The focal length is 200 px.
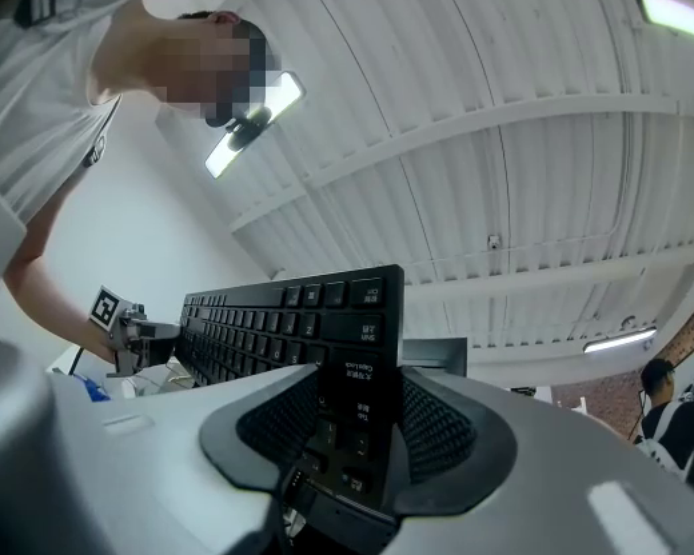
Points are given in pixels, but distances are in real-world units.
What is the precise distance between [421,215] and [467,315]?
1485 mm

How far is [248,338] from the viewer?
13.8 cm

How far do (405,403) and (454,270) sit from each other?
2.14 metres

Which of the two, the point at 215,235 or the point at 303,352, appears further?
the point at 215,235

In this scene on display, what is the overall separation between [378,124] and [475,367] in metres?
3.42

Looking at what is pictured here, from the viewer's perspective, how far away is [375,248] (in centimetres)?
209.2

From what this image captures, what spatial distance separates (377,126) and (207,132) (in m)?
1.92

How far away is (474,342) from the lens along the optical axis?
2.61m

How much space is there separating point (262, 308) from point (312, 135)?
5.862ft

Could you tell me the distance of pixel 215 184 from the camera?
2186 millimetres

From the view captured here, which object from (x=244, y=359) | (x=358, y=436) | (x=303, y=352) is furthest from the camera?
(x=244, y=359)

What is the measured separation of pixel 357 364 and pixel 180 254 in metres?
2.55

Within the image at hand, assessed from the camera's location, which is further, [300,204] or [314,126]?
[300,204]

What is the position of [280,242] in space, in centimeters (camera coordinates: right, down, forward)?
(-85.8, -45.6, 253.7)

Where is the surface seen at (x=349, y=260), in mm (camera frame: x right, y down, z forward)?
(22, -197, 2358)

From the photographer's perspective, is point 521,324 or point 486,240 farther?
point 521,324

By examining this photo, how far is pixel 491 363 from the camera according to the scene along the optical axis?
2549 mm

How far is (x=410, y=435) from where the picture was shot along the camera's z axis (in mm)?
74

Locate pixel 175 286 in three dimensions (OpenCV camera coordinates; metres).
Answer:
(-1.797, 0.095, 1.769)

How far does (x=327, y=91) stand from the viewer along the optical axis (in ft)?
3.83

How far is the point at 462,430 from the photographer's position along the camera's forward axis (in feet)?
0.15

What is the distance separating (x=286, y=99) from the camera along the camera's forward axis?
921 millimetres

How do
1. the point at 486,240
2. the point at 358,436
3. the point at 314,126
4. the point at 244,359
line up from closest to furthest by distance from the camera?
the point at 358,436 → the point at 244,359 → the point at 314,126 → the point at 486,240
